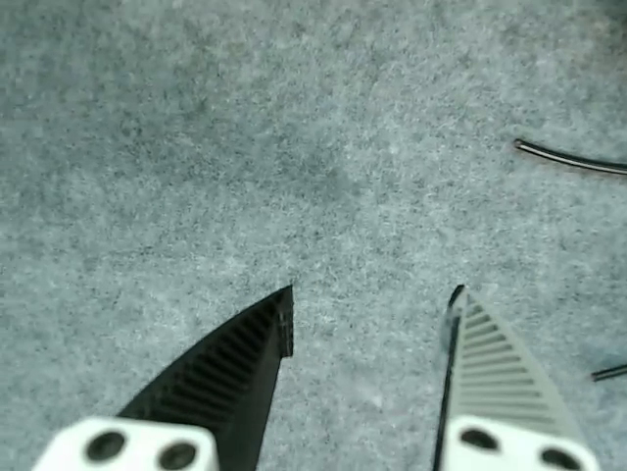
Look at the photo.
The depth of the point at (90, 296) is 17.8 centimeters.
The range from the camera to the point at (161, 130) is 16.3 centimeters.
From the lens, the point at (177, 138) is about 16.3 centimeters away.
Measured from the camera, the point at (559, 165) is 15.5 centimeters away.
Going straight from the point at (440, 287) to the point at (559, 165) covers 5.9 centimeters.
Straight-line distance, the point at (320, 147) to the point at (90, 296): 10.9 centimeters.
